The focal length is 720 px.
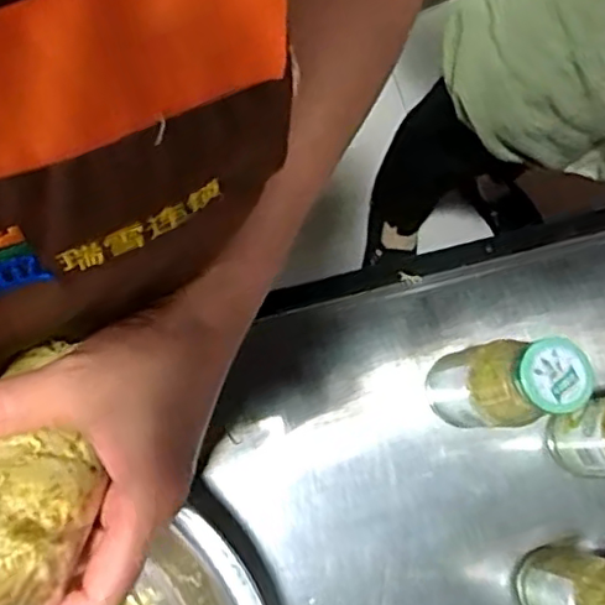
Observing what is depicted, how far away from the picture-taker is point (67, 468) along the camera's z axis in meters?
0.264

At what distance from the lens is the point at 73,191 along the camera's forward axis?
17.8cm

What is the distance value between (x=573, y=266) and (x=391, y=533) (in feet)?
1.015

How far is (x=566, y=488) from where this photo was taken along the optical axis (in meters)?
0.678

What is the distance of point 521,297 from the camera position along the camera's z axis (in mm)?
716

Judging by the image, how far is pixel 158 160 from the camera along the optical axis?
0.184 meters

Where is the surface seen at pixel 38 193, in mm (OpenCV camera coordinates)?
(-67, -28, 174)

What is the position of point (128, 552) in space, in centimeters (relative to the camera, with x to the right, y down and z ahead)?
(-6.6, 9.3, 26.6)

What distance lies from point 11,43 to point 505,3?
0.753 meters

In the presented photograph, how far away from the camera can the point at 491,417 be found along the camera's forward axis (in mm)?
563

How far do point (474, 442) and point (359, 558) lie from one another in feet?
0.477

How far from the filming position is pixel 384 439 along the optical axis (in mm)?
652

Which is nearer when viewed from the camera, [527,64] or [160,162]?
[160,162]

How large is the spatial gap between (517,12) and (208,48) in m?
0.708

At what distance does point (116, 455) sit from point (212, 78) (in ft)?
0.505

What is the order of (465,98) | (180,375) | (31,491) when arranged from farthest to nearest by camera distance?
1. (465,98)
2. (180,375)
3. (31,491)

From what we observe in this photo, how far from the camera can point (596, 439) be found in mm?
594

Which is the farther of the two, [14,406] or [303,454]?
[303,454]

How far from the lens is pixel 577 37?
2.447 feet

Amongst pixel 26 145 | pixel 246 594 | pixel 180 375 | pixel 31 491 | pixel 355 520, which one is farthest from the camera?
pixel 355 520

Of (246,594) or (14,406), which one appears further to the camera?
(246,594)

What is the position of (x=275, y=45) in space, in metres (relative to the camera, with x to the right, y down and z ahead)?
(-0.007, -0.065, 0.180)

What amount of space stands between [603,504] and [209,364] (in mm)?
509
